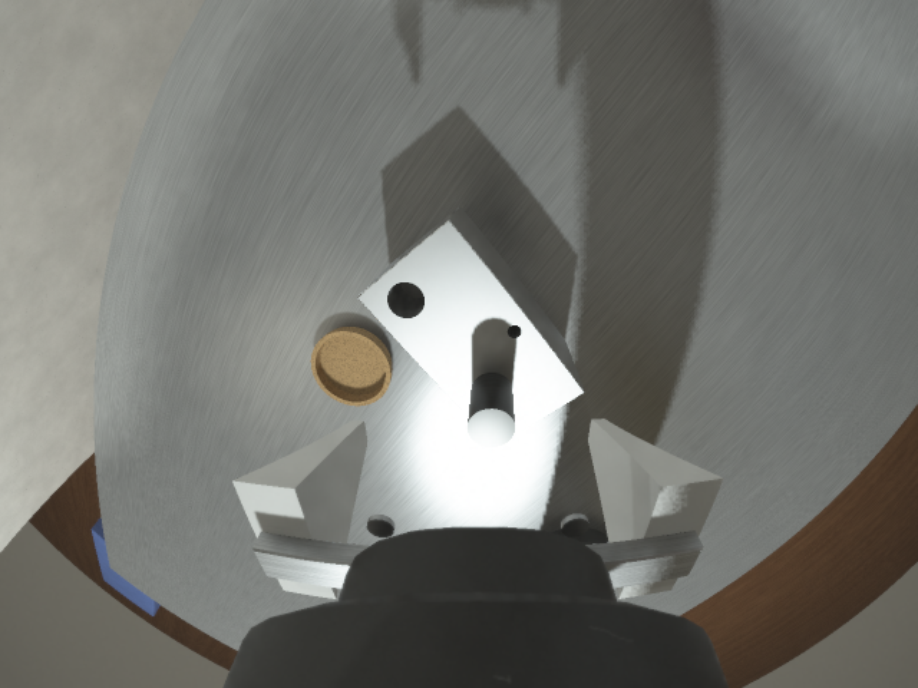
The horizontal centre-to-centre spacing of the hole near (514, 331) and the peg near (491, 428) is 0.03 m.
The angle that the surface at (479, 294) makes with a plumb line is 90°.
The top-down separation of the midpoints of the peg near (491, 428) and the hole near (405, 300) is 0.06 m.
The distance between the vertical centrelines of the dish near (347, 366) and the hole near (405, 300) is 0.09 m.
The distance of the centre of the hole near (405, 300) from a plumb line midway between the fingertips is 0.04 m.
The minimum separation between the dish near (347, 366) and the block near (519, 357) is 0.04 m.
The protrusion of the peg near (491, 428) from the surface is 0.03 m.
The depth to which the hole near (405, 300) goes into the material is 0.03 m.
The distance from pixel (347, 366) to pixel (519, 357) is 0.13 m.
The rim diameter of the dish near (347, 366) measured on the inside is 0.05 m.
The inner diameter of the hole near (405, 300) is 0.02 m.
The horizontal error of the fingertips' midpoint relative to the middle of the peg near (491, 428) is 0.03 m.
